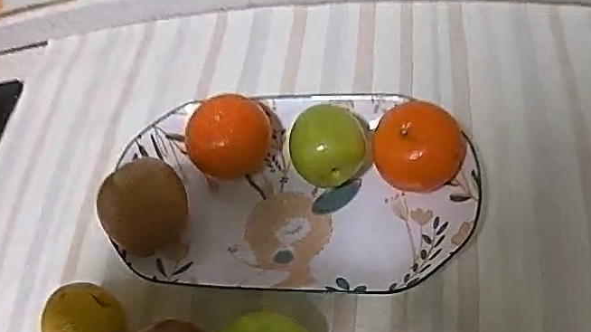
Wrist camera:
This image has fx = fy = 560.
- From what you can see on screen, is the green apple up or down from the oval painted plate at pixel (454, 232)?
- Up.
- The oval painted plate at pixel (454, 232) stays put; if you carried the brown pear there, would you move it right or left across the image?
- Right.
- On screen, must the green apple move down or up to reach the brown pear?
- Down.
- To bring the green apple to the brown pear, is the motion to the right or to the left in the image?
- Left.
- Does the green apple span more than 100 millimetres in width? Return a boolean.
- False
